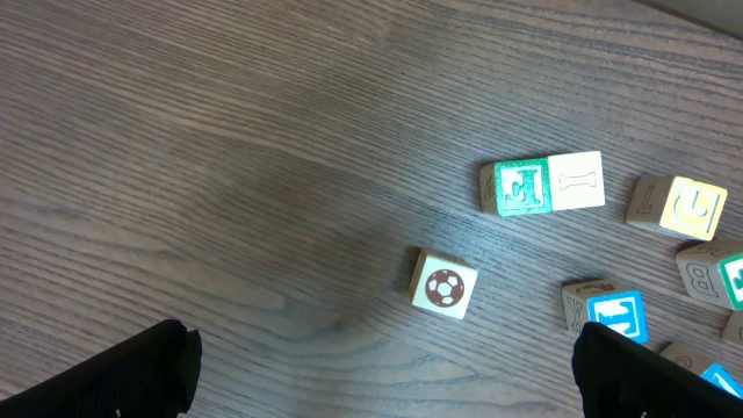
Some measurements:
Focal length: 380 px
### my fingertips and the soccer-ball cube at <441, 286>, less than 21 centimeters apart?
[A] No
[B] Yes
[B]

